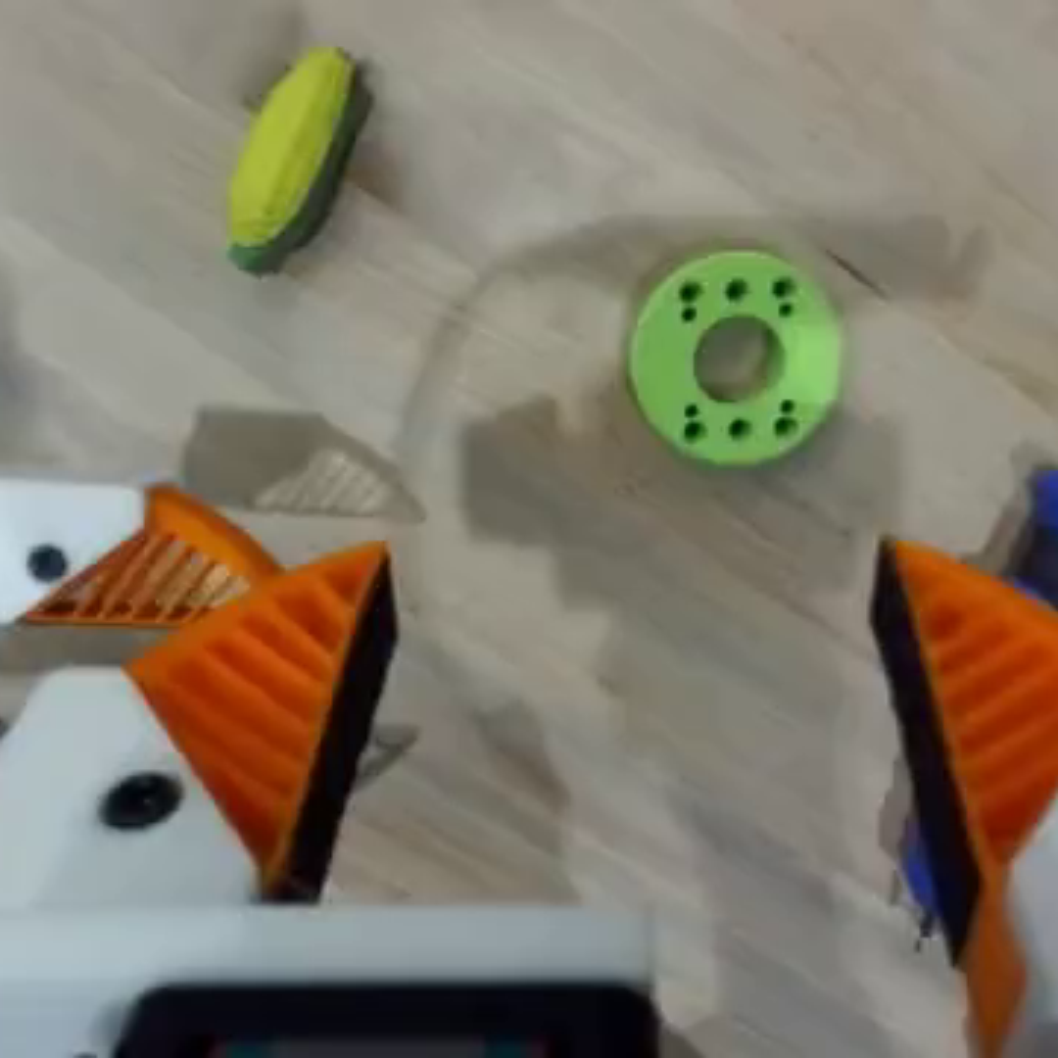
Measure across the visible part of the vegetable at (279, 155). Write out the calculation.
Physical size ≈ 3.9 cm
Edge pixels: (243, 141), (342, 179)
Size in the image = √((342 - 243)² + (179 - 141)²) = 106 px
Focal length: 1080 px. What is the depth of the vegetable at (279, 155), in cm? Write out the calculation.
Depth = focal length × physical size / size in the image = 1080 × 3.9 / 106 = 39.7 cm
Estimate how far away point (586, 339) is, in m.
0.46
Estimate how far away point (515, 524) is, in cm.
47.3
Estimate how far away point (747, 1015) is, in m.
0.53
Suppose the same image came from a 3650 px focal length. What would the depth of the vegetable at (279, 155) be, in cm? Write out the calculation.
Depth = focal length × physical size / size in the image = 3650 × 3.9 / 106 = 134.3 cm
